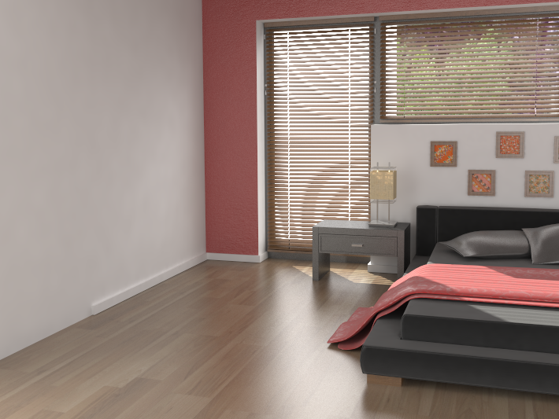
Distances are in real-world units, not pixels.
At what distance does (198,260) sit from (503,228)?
253cm

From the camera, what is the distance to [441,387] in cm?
331

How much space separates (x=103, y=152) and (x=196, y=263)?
1.78 metres

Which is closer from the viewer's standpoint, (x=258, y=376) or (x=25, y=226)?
(x=258, y=376)

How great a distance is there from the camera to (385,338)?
3432 mm

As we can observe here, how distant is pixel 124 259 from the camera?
489cm

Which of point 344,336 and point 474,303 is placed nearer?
point 474,303

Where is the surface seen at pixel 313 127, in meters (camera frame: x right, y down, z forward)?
(0.30, -0.71, 6.04)

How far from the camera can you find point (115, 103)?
4.68m

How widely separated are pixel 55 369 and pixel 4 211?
34.2 inches

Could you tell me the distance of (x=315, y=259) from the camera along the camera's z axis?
5.44m

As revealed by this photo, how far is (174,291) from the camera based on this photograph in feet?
16.8

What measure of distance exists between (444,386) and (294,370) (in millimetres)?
723

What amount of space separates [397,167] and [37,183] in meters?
2.88

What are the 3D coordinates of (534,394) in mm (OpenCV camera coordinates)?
(1150, 832, 3242)

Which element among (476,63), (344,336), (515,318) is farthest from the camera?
(476,63)

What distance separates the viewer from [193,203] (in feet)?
19.7

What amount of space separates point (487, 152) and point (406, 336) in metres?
2.45

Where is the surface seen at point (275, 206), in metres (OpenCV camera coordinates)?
(-0.04, -0.03, 6.23)

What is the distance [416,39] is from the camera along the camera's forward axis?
18.8 feet

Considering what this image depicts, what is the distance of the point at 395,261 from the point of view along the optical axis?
5714 millimetres

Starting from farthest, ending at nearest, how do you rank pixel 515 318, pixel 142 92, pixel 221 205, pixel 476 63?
1. pixel 221 205
2. pixel 476 63
3. pixel 142 92
4. pixel 515 318

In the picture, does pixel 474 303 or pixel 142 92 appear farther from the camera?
pixel 142 92
